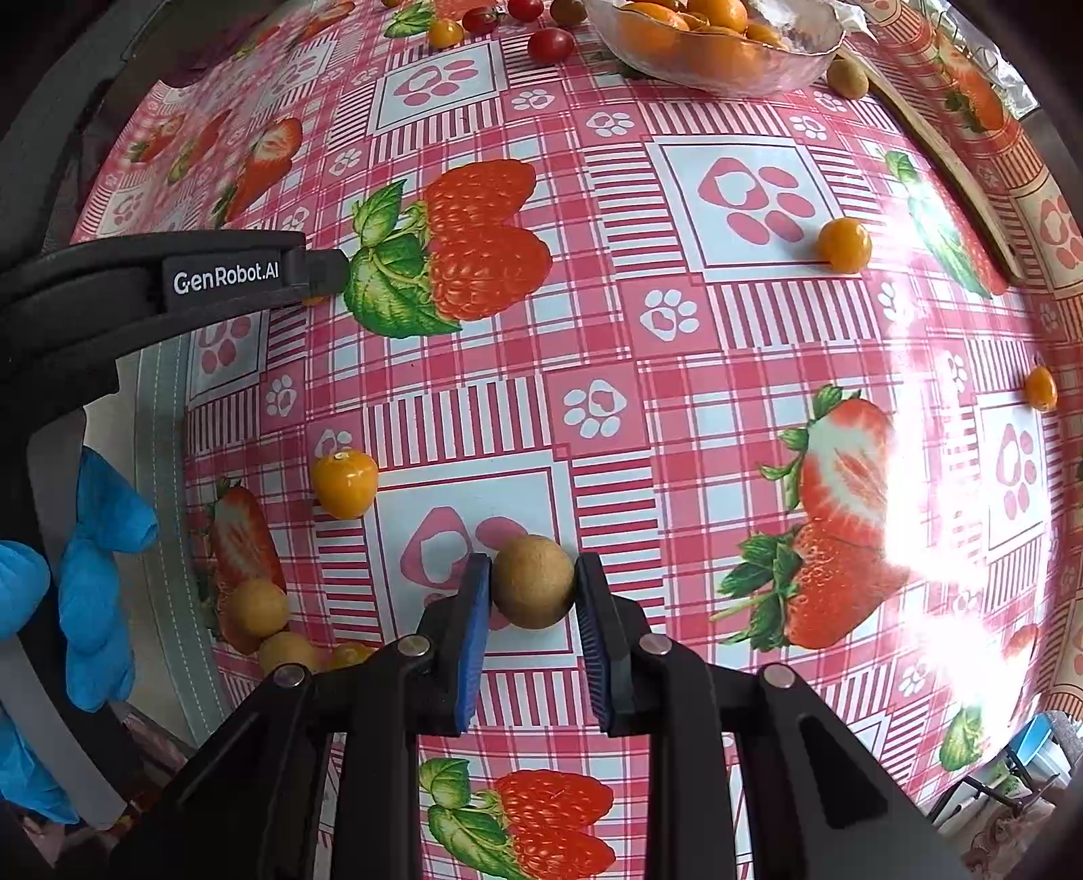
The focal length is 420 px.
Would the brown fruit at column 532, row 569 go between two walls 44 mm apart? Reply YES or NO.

YES

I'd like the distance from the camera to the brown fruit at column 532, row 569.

104 mm

